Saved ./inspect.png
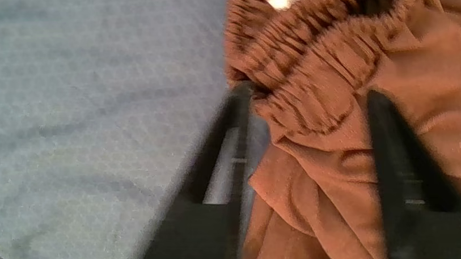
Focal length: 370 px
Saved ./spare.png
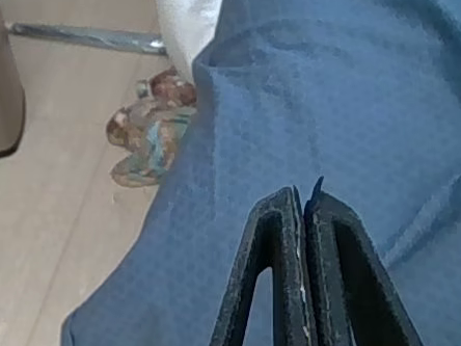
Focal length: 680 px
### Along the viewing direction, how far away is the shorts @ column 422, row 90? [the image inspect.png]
17.3 centimeters from the camera.

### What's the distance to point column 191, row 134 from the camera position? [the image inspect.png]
It's about 22.5 centimeters away.

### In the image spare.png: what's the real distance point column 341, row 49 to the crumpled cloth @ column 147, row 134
Best guess: 92.4 centimeters.

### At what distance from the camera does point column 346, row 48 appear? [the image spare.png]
Estimated at 36.3 centimeters.

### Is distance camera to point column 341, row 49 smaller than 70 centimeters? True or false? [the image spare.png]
true

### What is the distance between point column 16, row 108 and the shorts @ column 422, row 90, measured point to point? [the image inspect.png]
The distance is about 22.5 centimeters.

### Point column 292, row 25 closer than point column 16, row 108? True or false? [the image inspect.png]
true

